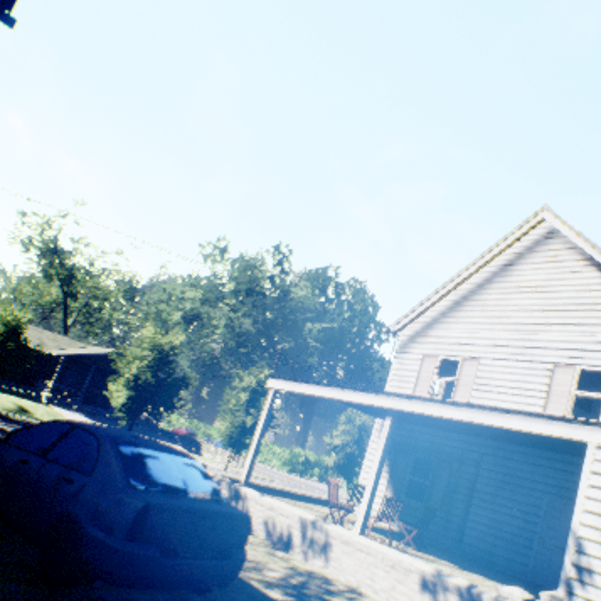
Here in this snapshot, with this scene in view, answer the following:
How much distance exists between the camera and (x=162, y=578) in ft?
18.1

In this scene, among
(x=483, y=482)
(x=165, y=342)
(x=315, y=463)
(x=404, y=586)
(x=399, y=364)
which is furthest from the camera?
(x=315, y=463)

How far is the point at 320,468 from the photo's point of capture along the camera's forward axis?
2734 inches

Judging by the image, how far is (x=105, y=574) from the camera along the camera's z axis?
17.6ft

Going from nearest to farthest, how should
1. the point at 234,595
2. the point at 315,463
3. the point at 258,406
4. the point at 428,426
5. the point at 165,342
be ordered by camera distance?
the point at 234,595
the point at 428,426
the point at 165,342
the point at 258,406
the point at 315,463

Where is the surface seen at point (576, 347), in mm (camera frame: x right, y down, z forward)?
(8020, 1339, 14682)

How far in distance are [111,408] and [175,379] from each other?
1243 inches

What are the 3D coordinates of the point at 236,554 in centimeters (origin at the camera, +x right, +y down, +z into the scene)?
(-74, 300, 623)

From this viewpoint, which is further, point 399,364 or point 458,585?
point 399,364

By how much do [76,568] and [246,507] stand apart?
7378mm

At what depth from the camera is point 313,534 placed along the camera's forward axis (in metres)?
10.6

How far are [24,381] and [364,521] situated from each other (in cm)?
4742

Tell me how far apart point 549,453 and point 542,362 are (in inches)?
109

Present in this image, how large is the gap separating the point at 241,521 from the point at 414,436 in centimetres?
1246

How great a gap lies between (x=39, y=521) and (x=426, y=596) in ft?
18.9

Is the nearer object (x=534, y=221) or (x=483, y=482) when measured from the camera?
(x=483, y=482)

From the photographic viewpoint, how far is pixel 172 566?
5.57m

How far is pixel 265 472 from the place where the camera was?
2155 inches

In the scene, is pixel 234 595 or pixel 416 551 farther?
pixel 416 551

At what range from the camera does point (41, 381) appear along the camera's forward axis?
5120 cm

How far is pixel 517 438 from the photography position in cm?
1356

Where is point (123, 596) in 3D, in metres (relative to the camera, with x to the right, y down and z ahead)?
(-1.92, 3.26, 5.90)

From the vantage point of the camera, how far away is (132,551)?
17.5ft
